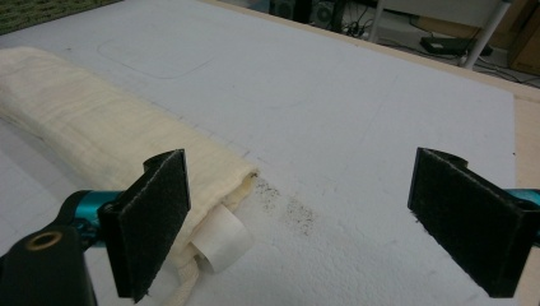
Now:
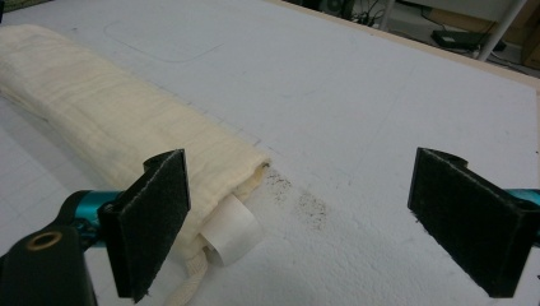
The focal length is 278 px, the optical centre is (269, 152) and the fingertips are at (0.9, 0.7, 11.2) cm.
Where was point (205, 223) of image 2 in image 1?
[195, 232]
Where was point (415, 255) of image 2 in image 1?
[398, 256]
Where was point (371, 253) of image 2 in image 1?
[356, 255]
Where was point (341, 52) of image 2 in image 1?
[328, 64]
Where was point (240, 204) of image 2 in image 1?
[229, 213]
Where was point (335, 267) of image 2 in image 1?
[321, 270]
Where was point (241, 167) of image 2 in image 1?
[230, 178]
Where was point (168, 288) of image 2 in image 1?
[161, 296]
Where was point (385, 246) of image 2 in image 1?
[369, 249]
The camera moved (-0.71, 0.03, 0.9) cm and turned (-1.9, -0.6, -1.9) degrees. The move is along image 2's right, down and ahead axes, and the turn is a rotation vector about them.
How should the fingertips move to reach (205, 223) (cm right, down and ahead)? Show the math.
In image 1: (195, 232)
Lens distortion: small
With the camera's turn undone = (195, 232) rotated by (1.9, 0.6, 1.9) degrees = (196, 219)
Parallax in x = 196 - 205 = -9 px, too small to triangulate
Depth ≈ 15.1 cm
Right of the camera = (x - centre x) × depth / focal length = (205 - 269) × 15.1 / 278 = -3.5 cm
Down from the camera = (y - centre y) × depth / focal length = (223 - 152) × 15.1 / 278 = 3.9 cm
From the fingertips = (right, down, depth) - fingertips = (-3.5, 3.9, 15.1) - (0.9, 0.7, 11.2) = (-4.4, 3.2, 3.9) cm
Is that point where the fingertips would close? no
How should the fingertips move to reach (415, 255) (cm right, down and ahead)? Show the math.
In image 1: (398, 256)
Lens distortion: small
With the camera's turn undone = (398, 256) rotated by (1.9, 0.6, 1.9) degrees = (397, 250)
Parallax in x = 397 - 415 = -18 px
Pixels from centre = 397 - 269 = 128 px
Depth = (focal length × move right - pixels from centre × move ahead) / parallax = (278 × (-0.71) - 128 × 0.9) / (-18) = (-197.38 - 115.2) / (-18) = -312.58 / (-18) = 17.4 cm
Right of the camera = (x - centre x) × depth / focal length = (415 - 269) × 17.4 / 278 = 9.1 cm
Down from the camera = (y - centre y) × depth / focal length = (255 - 152) × 17.4 / 278 = 6.4 cm
From the fingertips = (right, down, depth) - fingertips = (9.1, 6.4, 17.4) - (0.9, 0.7, 11.2) = (8.2, 5.7, 6.2) cm
Is that point where the fingertips would close? no
